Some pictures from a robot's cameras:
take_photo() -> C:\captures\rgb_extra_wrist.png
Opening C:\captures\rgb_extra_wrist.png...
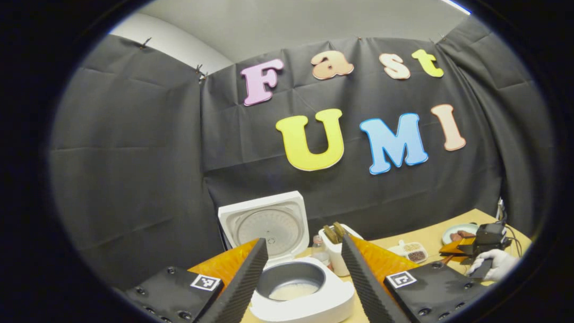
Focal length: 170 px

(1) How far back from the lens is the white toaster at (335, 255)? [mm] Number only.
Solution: 506
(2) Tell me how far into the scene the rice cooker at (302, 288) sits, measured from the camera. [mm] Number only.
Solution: 453
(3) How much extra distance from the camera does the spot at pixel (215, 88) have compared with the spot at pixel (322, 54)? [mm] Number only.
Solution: 176
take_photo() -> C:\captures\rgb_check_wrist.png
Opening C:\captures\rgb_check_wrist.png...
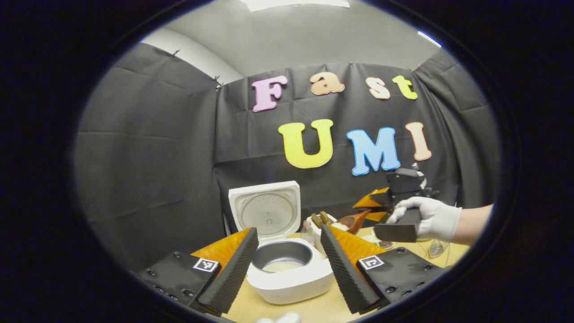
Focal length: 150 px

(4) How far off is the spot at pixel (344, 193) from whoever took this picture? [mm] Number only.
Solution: 869
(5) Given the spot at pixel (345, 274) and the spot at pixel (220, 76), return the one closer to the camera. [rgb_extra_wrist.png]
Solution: spot at pixel (345, 274)
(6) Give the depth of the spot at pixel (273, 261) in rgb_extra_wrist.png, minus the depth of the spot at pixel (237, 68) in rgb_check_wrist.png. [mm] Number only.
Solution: -1706
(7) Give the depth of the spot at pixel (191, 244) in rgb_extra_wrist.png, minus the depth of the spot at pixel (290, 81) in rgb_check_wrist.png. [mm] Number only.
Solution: -273
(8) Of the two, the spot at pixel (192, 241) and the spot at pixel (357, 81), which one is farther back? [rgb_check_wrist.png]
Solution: spot at pixel (357, 81)
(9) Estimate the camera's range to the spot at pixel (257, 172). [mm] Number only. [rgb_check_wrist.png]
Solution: 980
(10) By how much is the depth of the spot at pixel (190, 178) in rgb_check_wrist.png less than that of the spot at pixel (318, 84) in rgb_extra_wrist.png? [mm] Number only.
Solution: 144
